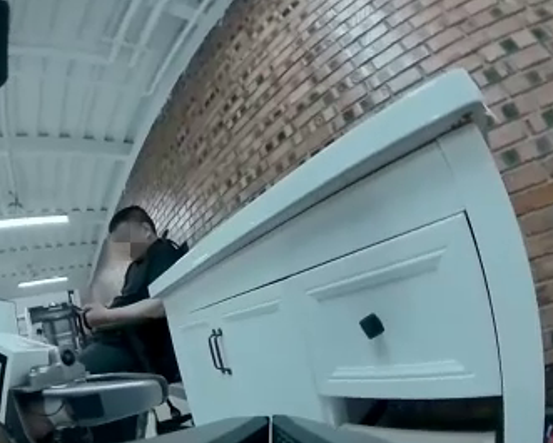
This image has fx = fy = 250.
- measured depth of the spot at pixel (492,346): 20.5 centimetres
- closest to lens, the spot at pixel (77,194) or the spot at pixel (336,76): the spot at pixel (336,76)
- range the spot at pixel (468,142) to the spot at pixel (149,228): 123.2 centimetres
